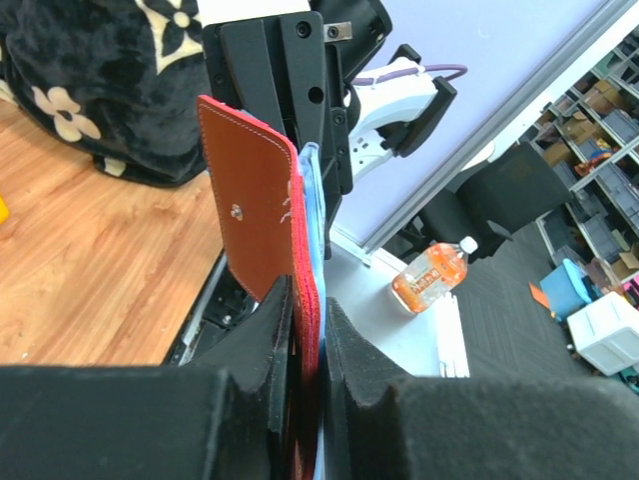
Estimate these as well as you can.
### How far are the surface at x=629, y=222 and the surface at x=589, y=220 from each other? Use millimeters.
Approximately 512 millimeters.

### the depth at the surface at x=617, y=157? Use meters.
4.645 meters or so.

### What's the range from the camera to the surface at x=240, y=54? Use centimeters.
Approximately 20.8 centimeters.

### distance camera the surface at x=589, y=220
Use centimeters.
The surface at x=589, y=220 sits about 465.4 centimeters away.

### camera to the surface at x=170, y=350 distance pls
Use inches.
It's roughly 22.6 inches from the lens.

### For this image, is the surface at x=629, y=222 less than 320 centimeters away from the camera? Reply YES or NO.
NO

